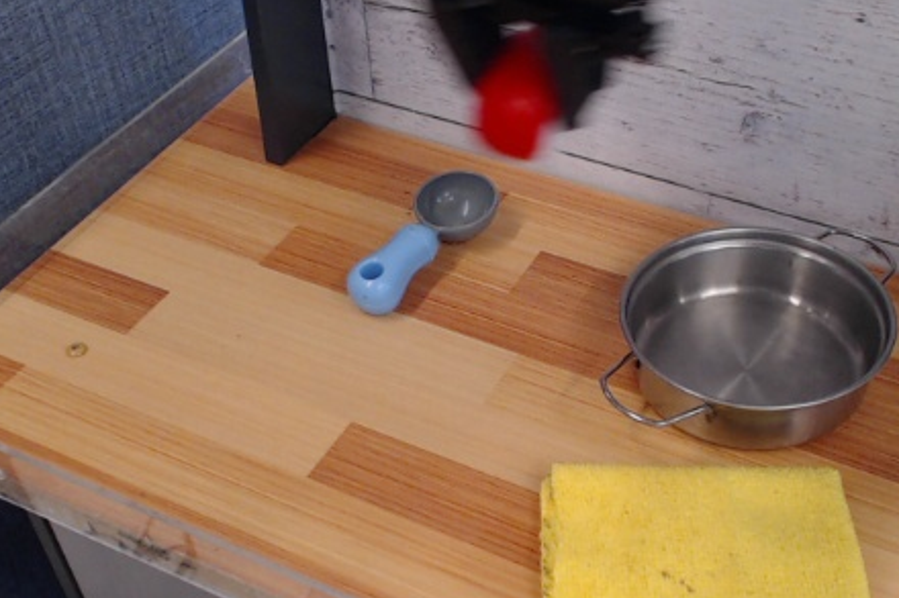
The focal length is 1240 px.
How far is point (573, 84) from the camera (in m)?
0.41
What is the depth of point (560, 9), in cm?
39.4
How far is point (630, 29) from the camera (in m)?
0.39
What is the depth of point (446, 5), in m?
0.41
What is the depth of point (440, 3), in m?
0.41
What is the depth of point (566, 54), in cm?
39.7
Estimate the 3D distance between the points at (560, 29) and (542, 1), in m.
0.02
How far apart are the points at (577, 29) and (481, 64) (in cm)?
5.9
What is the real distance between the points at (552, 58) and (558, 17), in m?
0.01
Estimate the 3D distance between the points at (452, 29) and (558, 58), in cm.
4.4
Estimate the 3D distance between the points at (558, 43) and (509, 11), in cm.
2.8
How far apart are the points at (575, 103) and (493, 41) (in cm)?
4.4
